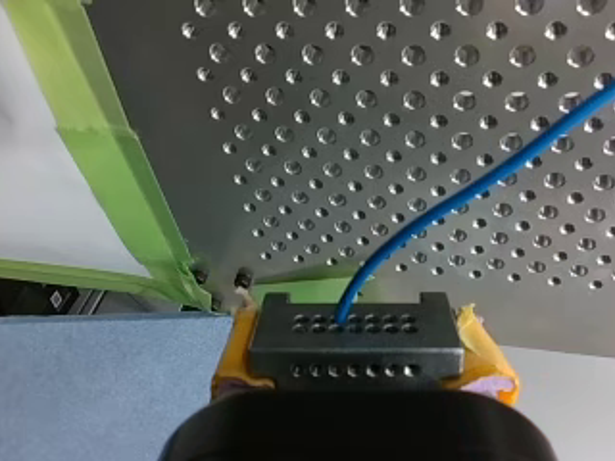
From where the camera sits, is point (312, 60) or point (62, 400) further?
point (62, 400)

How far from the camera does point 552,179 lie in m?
0.254

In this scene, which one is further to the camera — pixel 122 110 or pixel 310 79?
pixel 122 110

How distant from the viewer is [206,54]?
9.84 inches

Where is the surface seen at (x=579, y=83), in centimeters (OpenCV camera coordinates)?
(10.3, -5.6, 21.5)

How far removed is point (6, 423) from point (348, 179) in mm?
388

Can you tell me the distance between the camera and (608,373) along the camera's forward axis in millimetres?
361

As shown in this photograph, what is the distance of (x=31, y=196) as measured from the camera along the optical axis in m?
0.360

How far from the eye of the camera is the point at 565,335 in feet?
1.090

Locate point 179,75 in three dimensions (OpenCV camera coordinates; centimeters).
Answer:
(-5.6, -6.8, 26.2)

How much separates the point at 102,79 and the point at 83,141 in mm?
47

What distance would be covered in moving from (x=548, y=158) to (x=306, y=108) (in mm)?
107

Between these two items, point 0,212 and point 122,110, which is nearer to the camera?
point 122,110

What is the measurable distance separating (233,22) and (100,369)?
312mm

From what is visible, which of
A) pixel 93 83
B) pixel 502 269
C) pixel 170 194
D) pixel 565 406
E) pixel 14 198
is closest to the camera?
pixel 93 83

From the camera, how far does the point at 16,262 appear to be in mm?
430

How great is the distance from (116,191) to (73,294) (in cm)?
65.7

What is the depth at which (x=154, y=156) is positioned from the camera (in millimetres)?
306

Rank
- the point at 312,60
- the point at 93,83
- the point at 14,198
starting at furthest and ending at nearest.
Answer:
1. the point at 14,198
2. the point at 93,83
3. the point at 312,60

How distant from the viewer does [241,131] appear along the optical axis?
0.280 m

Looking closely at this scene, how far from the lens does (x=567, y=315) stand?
1.046 feet

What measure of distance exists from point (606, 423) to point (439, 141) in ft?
0.946

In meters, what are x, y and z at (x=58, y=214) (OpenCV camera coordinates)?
(-0.152, -0.010, 0.367)
